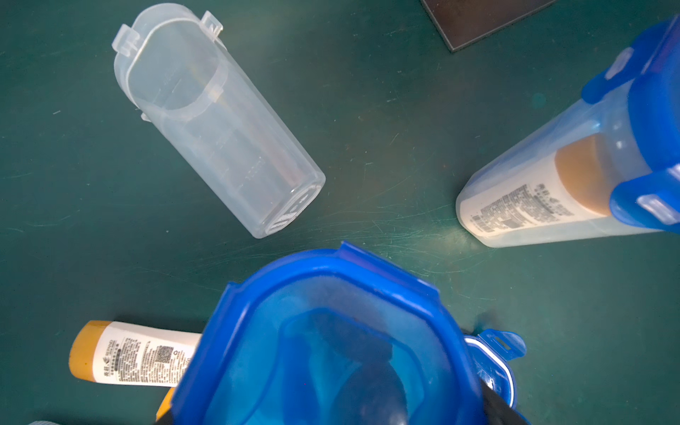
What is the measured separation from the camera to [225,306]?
0.07m

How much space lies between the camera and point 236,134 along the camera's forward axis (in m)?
0.15

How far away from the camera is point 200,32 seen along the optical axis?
15.2cm

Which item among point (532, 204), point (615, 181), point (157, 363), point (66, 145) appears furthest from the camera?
point (66, 145)

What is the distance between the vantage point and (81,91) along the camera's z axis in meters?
0.22

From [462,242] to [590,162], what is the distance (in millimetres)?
118

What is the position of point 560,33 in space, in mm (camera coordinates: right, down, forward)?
(243, -198, 257)

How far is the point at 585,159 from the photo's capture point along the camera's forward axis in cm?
11.4

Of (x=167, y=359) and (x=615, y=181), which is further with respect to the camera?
(x=167, y=359)

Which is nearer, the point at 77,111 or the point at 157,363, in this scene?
the point at 157,363

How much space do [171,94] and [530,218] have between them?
0.793 feet

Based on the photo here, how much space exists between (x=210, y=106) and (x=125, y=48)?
0.05 metres

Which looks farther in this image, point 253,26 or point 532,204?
point 253,26

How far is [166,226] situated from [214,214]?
0.04 metres

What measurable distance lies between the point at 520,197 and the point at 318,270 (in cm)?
15.0

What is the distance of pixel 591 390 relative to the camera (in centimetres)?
21.5

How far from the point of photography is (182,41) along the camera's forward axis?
0.481ft

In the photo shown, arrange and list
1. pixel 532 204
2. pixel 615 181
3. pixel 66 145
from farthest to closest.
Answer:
pixel 66 145 → pixel 532 204 → pixel 615 181

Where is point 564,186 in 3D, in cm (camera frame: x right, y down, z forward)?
(12.2, -2.2, 12.6)

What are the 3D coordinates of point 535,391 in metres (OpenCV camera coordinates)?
(0.180, 0.135, 0.212)

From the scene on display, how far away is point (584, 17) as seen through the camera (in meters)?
0.26

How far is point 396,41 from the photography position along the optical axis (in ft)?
0.80

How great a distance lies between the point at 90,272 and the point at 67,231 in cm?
3.9
